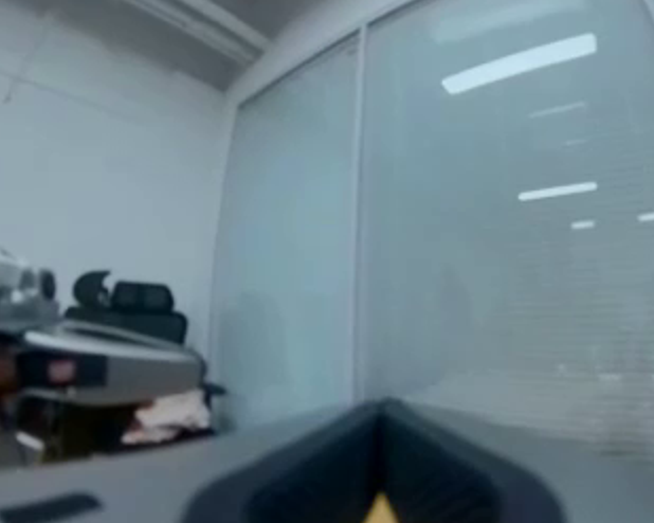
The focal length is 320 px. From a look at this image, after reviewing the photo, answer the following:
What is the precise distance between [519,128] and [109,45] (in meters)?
2.386

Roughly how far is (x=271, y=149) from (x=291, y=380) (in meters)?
1.156

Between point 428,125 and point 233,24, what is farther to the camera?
point 233,24

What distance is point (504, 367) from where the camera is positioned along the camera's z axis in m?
0.732

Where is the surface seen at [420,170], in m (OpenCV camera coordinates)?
(0.305, -0.305, 0.996)

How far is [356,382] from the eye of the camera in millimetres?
1069

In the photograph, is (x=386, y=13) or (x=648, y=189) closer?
(x=648, y=189)

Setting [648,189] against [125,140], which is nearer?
[648,189]

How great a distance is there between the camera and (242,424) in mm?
1552

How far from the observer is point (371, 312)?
1065 millimetres

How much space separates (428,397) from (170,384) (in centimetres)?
87.4

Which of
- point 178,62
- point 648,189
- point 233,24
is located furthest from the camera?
point 178,62

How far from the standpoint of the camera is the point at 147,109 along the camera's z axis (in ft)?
6.027

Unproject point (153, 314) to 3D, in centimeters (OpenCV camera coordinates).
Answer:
(-97.0, 29.5, 170.0)

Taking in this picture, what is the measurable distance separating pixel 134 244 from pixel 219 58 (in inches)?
61.34

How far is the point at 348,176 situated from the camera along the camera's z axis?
122.6 centimetres

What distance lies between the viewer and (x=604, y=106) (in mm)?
594

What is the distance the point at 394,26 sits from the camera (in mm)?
1170

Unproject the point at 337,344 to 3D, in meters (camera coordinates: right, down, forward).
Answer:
(0.035, 0.305, 1.158)

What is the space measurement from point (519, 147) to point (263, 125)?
1.433 meters

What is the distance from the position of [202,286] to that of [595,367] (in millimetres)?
1973

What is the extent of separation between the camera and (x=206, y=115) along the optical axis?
2117 millimetres

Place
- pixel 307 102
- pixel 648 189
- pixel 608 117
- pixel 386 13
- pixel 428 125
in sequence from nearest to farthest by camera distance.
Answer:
pixel 648 189 < pixel 608 117 < pixel 428 125 < pixel 386 13 < pixel 307 102
